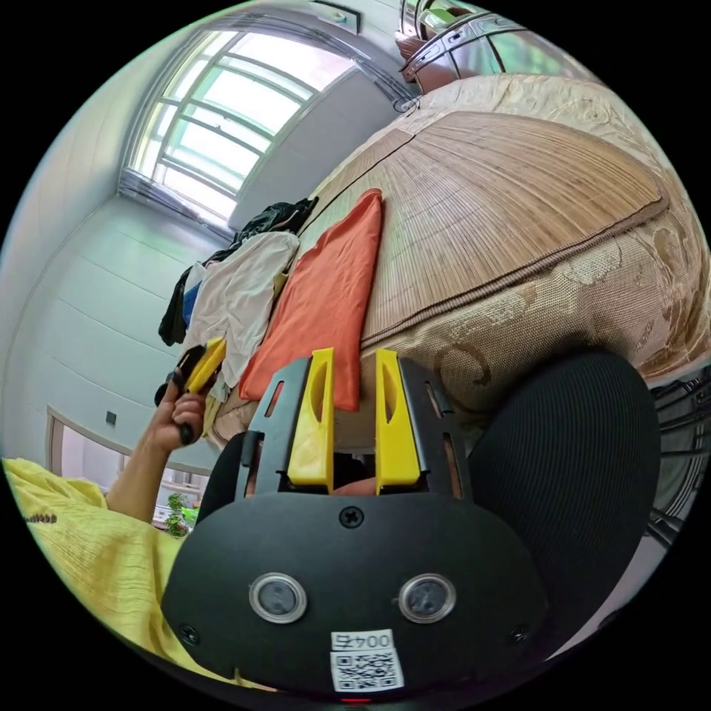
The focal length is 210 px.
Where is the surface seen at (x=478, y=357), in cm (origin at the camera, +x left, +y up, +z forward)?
(-9.7, 0.4, 14.5)

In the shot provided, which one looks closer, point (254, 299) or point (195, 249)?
point (254, 299)

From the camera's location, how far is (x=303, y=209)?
93.5cm

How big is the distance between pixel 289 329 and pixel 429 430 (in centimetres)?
33.8

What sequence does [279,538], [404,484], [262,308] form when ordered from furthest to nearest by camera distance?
[262,308] → [404,484] → [279,538]

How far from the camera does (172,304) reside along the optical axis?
756 millimetres

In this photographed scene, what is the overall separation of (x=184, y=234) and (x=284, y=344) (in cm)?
305.3

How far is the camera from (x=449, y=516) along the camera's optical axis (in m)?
0.043

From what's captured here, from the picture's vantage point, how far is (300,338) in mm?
321

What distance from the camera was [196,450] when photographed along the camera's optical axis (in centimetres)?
159.0

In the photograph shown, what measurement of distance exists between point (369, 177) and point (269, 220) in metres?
0.617

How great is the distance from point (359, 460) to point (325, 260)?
68.9 centimetres

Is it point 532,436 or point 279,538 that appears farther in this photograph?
point 532,436

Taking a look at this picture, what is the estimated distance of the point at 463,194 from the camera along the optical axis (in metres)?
0.195

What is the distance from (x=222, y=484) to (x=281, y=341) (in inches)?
13.31

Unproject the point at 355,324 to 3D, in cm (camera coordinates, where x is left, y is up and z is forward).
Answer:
(-0.3, 4.2, 22.8)

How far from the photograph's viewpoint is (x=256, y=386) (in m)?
0.383

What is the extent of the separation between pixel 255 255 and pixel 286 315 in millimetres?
484

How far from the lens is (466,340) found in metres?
0.147

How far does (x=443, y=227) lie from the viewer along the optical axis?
200 millimetres

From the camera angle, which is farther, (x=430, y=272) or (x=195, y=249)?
(x=195, y=249)

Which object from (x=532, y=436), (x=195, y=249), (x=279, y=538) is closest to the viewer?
(x=279, y=538)

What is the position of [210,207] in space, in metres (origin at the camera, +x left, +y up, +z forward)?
(1.891, 2.046, 1.910)
